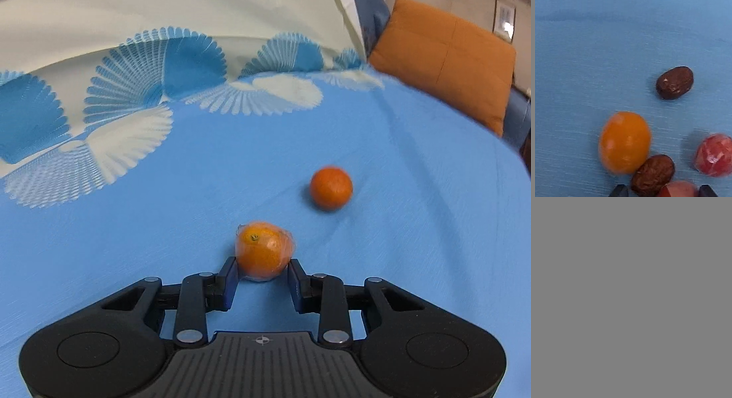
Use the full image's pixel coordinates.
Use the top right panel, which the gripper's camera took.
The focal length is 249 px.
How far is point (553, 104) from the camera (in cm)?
17.6
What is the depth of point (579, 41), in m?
0.198
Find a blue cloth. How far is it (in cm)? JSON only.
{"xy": [539, 74], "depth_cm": 18.1}
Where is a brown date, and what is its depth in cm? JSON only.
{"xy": [653, 175], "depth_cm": 16.0}
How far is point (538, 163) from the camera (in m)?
0.159
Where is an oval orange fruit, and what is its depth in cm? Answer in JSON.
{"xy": [625, 141], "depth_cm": 15.3}
